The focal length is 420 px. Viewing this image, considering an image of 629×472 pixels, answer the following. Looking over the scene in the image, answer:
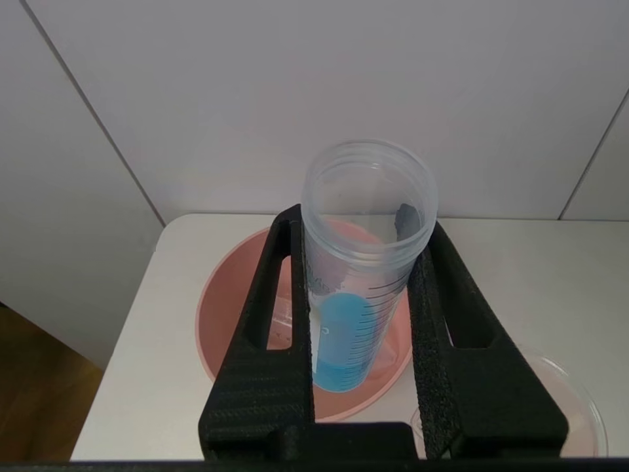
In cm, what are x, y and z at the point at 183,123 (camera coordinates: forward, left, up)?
(34.7, 10.7, 9.2)

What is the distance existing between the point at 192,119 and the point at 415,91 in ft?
0.579

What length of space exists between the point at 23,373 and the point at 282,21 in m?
1.329

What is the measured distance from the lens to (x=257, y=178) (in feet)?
1.290

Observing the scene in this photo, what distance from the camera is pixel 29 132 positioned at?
0.373 m

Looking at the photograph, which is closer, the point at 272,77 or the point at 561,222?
the point at 272,77

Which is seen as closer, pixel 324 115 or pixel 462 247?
pixel 324 115

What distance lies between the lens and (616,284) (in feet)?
1.154

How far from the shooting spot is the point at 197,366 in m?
0.356

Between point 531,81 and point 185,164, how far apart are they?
0.947 ft

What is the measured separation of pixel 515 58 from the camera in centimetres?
27.1

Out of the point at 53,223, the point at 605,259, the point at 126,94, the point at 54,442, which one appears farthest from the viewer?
the point at 54,442

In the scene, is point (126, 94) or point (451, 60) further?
point (126, 94)

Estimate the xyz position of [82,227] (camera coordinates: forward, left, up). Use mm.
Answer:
(495, 272, 10)

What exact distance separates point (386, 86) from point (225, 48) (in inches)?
4.54

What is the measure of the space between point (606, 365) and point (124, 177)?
0.443 m

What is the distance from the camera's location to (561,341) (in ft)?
1.081

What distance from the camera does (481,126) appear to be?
0.317 meters

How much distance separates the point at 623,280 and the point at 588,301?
4.0 cm

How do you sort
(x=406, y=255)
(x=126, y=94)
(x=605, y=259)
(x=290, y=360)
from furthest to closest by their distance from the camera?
1. (x=605, y=259)
2. (x=126, y=94)
3. (x=406, y=255)
4. (x=290, y=360)

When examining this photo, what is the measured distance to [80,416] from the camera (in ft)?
3.590

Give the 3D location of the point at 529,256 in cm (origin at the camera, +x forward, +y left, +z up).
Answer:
(37.6, -19.3, -1.8)

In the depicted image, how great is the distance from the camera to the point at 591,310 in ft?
1.118
